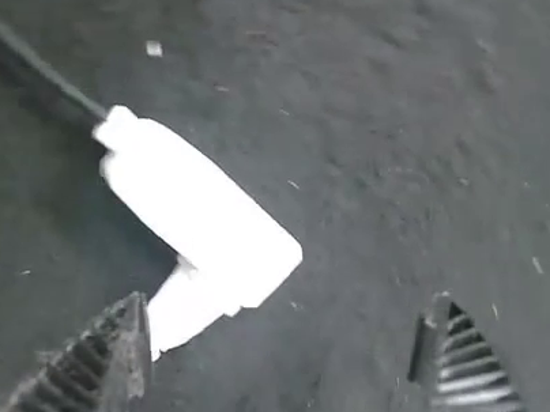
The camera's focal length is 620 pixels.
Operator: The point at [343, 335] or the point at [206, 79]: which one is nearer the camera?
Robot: the point at [206, 79]
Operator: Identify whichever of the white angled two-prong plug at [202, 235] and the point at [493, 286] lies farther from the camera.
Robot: the point at [493, 286]
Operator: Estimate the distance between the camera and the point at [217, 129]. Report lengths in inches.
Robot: around 7in
